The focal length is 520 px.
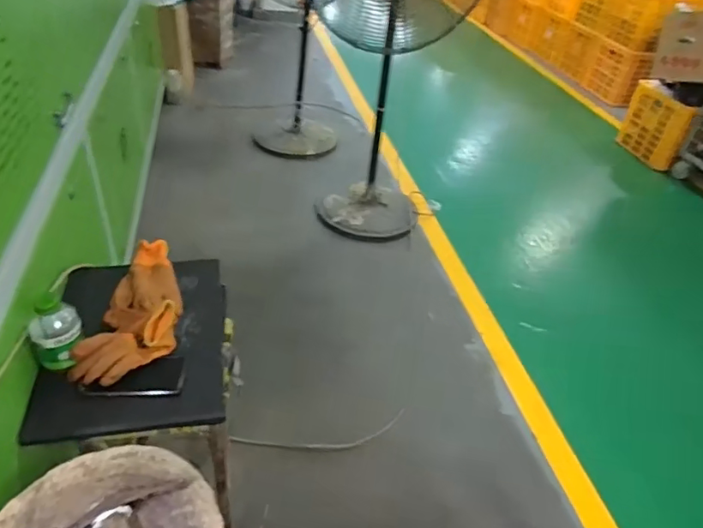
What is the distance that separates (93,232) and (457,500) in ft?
3.57

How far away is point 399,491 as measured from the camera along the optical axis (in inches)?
51.47

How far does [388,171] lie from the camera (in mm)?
2430

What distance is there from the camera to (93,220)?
1.26 meters

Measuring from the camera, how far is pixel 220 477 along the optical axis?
3.162 ft

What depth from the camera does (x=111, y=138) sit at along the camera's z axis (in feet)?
5.53

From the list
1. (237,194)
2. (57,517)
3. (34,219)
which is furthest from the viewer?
(237,194)

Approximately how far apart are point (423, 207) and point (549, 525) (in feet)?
4.93

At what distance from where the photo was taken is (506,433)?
1.41 metres

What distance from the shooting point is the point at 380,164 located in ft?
8.13

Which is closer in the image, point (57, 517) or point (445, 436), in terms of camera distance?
point (57, 517)

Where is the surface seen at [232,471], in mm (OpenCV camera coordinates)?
(-291, 507, 1278)

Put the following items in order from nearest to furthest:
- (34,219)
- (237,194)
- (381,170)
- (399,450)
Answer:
(34,219) < (399,450) < (381,170) < (237,194)

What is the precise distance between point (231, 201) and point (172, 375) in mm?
2101

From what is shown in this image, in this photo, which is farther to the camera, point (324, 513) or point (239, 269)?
point (239, 269)

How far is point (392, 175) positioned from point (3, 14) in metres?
1.82

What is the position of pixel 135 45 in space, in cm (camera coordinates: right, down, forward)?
(-87.7, -88.4, 211.6)

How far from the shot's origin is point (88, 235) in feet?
3.96

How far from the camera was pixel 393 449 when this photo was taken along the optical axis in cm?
137.5

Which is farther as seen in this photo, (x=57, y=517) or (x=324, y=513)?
(x=324, y=513)

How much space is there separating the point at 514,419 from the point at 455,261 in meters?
0.79

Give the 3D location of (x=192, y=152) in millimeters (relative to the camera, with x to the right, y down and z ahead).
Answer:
(-832, -586, 2734)

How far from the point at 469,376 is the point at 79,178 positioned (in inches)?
47.67
